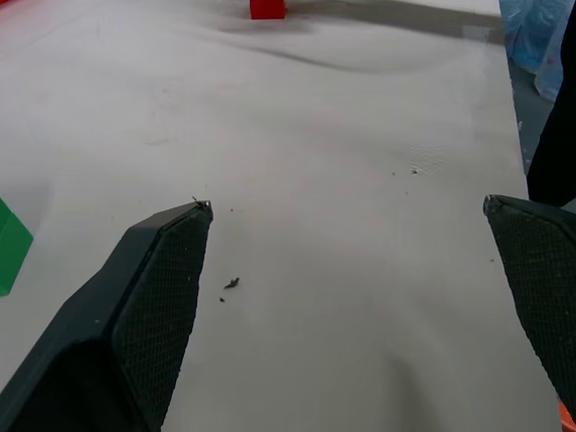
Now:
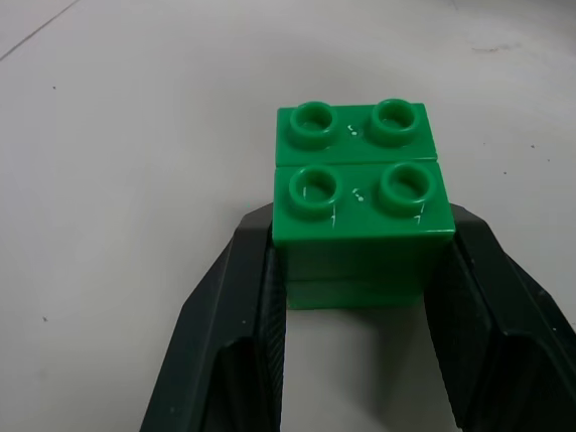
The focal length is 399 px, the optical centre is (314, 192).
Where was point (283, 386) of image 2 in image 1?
out of view
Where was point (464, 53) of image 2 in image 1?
[154, 144]
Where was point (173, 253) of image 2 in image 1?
out of view
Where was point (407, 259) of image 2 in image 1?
out of view
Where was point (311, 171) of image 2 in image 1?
out of view
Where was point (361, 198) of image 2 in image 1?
out of view
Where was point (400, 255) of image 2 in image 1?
out of view
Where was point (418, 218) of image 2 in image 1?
out of view
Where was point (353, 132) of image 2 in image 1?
out of view
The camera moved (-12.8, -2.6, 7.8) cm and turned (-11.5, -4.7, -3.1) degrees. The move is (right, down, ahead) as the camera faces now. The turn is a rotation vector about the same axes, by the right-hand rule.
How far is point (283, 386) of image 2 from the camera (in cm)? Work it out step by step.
Same point in image 1: out of view, so can't triangulate
Depth by eye ~ 8.1 cm
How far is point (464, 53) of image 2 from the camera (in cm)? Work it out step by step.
Same point in image 1: (154, 144)
Lens distortion: small
With the camera's turn undone = (154, 144) rotated by (11.5, 4.7, 3.1) degrees = (189, 54)
Disparity in x = 189 - 464 = -275 px
Pixels from centre = 189 - 314 = -125 px
Depth = (focal length * move right - pixels from centre * move ahead) / disparity = (399 * (-12.8) - (-125) * 7.8) / (-275) = (-5107.2 - (-975)) / (-275) = -4132.2 / (-275) = 15.0 cm
